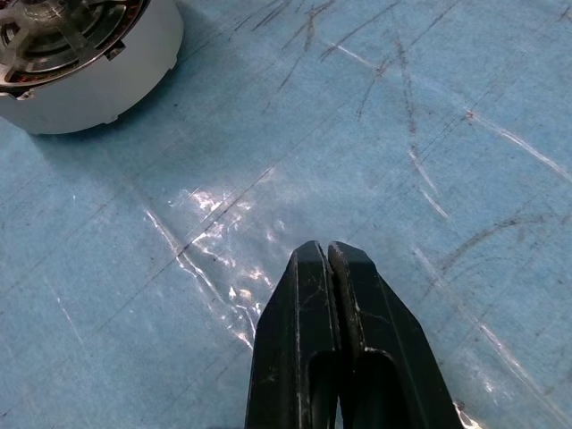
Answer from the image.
Can you tell how far the point at (x=64, y=311) is from the camera in inches? Estimated at 5.0 in.
Looking at this photo, is the point at (x=223, y=63) or the point at (x=422, y=141) farther from where the picture was taken? The point at (x=223, y=63) is further.
What's the range from the camera to the point at (x=395, y=317) in inches? About 2.7 in from the camera.
In this picture, how far from the camera is the point at (x=401, y=71) in inches? The camera is 5.4 in from the point at (x=401, y=71).
What is the Euclidean distance between the point at (x=395, y=317) and the point at (x=64, y=311) in inches? Close to 4.6 in.
please estimate depth for the point at (x=382, y=245)
Answer in inches. I'd say 4.5 in.
What's the z-distance of the point at (x=373, y=332) from the camera in inches? It's roughly 2.5 in from the lens.
